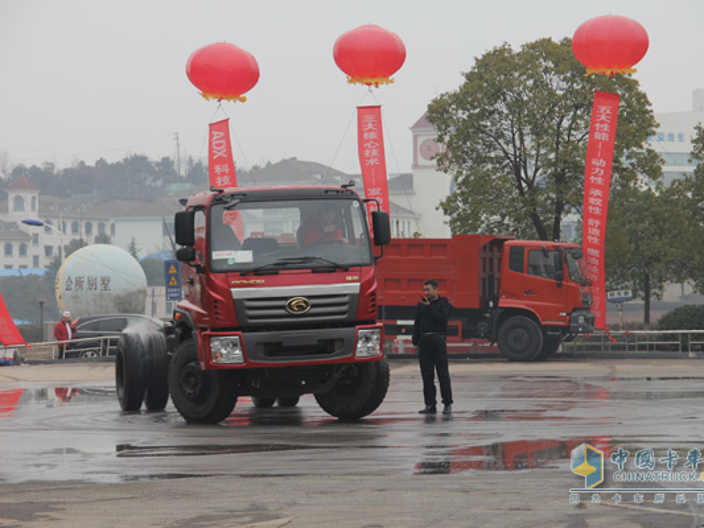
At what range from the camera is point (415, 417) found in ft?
49.1

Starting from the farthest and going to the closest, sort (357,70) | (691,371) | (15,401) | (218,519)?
(357,70) > (691,371) > (15,401) > (218,519)

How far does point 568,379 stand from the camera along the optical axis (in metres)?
22.8

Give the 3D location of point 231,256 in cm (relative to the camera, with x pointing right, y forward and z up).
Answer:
(-135, 1386, 8)

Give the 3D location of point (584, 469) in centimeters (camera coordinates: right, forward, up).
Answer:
(180, 953, -159)

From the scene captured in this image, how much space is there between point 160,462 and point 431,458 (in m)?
2.33

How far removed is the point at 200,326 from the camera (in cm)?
1429

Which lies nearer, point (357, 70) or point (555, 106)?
point (357, 70)

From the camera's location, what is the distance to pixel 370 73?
1138 inches

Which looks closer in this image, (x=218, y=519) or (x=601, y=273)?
(x=218, y=519)

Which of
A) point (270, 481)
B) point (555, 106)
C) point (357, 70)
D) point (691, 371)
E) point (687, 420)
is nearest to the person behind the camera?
point (270, 481)

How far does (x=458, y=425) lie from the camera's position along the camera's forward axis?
13644 mm

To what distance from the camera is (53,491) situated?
8.91 meters

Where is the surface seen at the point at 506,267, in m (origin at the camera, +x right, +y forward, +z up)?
(3.83, 30.49, -0.08)

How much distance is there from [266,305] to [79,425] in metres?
2.83

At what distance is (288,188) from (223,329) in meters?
1.90

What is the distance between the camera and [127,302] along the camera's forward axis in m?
70.4

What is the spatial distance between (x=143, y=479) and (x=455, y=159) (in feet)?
113

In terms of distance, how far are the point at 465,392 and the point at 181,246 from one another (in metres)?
6.55

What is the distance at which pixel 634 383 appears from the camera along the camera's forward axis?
2090 cm

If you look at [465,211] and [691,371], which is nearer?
[691,371]

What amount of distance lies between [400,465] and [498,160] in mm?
33427

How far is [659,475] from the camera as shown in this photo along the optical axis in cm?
908
